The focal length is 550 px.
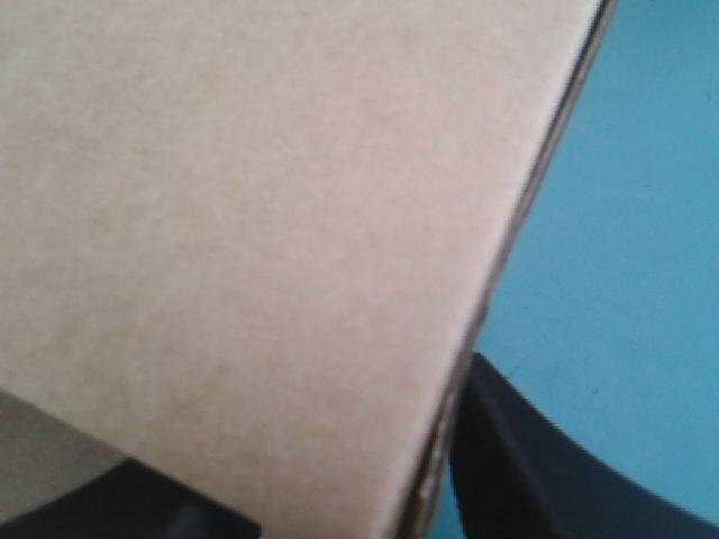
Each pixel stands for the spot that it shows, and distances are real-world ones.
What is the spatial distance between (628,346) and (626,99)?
131 millimetres

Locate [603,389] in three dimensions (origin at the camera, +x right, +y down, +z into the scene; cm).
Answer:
(10.6, 6.3, 24.1)

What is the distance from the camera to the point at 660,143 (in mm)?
283

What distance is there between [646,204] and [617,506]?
23.7 cm

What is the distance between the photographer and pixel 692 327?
0.814 feet

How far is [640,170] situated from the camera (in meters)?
0.278

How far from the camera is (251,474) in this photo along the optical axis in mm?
67

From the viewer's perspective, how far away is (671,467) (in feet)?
0.749

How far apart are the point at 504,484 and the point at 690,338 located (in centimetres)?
20.7

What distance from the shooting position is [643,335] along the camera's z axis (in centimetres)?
24.8

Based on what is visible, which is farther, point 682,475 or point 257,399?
point 682,475

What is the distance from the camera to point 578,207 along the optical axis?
0.897ft

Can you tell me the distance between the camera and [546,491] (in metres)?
0.070

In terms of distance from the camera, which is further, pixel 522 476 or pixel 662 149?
pixel 662 149

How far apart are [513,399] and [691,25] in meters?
0.299

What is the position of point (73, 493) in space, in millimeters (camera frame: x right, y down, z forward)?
(-34, 30, 68)

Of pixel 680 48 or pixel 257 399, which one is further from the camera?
pixel 680 48
